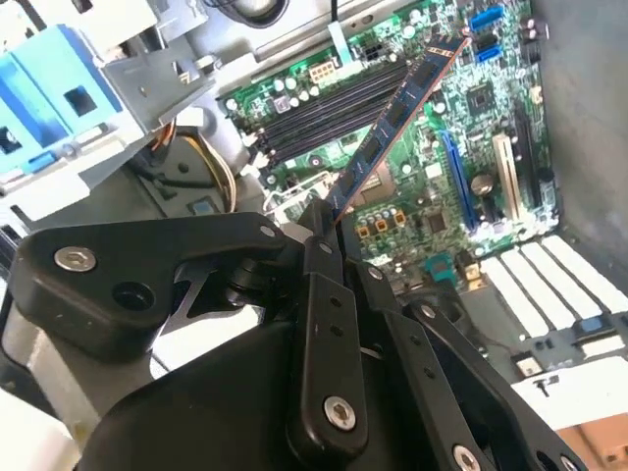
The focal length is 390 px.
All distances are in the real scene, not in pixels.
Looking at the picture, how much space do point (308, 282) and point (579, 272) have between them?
339mm

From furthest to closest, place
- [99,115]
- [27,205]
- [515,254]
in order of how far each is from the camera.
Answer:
1. [515,254]
2. [27,205]
3. [99,115]

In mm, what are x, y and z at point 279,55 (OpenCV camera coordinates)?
(-28, -145, 311)

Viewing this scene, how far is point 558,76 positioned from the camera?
0.955 ft

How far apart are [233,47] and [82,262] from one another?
28.8 centimetres

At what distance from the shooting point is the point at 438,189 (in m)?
0.362

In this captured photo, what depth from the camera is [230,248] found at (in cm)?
9.6

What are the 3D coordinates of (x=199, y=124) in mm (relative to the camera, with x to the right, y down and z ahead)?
(-90, -87, 305)

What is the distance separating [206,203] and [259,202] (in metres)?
0.055

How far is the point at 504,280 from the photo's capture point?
0.364 metres

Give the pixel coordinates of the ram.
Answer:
[392, 109]

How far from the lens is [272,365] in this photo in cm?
7.5

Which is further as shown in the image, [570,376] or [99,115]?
[570,376]

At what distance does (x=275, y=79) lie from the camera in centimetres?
30.4

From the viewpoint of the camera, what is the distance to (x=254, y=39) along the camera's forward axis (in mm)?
309

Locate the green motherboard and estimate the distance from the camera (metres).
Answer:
(470, 99), 0.321 metres

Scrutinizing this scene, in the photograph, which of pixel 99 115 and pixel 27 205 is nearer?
pixel 99 115

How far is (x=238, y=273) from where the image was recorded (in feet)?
0.344

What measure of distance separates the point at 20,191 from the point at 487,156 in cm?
34.3
